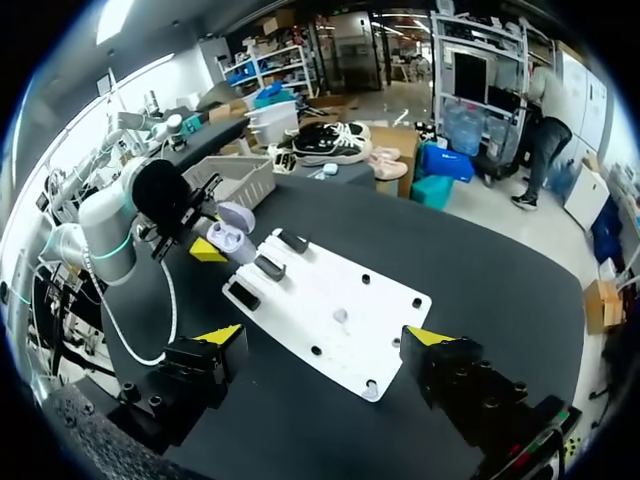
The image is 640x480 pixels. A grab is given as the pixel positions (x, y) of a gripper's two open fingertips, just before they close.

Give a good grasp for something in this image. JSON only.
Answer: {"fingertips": [[286, 254], [302, 236]]}

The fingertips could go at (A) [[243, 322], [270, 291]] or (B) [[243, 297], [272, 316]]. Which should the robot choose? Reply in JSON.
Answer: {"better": "A", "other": "finger_hits_object"}

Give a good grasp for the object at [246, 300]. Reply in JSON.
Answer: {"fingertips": [[238, 309], [255, 288]]}

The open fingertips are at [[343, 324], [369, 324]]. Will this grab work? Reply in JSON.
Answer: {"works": false, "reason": "finger_hits_object"}

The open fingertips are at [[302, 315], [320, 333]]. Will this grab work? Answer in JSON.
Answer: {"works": false, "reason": "misses"}

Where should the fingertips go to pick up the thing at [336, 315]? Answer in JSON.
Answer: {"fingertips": [[328, 320], [353, 320]]}

